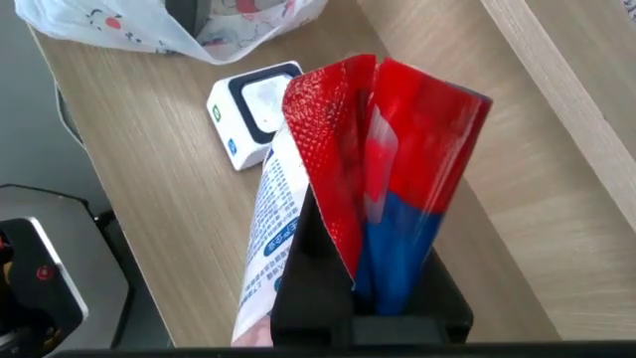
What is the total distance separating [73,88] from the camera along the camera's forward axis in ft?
1.13

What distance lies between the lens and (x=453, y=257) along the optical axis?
0.49 meters

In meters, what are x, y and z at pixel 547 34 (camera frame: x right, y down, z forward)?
(0.175, -0.110, 0.247)

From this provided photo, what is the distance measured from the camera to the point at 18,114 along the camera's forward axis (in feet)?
3.06

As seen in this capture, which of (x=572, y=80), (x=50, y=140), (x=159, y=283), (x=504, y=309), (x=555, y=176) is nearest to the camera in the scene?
(x=572, y=80)

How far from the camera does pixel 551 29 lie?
25.2 cm

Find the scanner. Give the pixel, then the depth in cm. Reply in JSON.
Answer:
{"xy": [252, 109], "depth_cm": 36.3}

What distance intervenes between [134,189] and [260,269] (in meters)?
0.28

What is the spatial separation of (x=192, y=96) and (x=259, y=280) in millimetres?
338

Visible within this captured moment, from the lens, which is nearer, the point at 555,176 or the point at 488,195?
the point at 555,176

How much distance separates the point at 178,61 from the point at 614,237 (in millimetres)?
580

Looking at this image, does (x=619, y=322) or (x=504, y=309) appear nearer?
(x=619, y=322)

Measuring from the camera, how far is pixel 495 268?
0.52 metres

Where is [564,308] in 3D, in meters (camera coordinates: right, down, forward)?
(0.364, 0.194, 0.476)

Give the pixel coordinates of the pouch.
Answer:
(387, 170)

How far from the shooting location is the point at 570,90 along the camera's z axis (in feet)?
0.81

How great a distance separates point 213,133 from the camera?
0.39 metres

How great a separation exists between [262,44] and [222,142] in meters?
0.17

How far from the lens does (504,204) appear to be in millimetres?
494
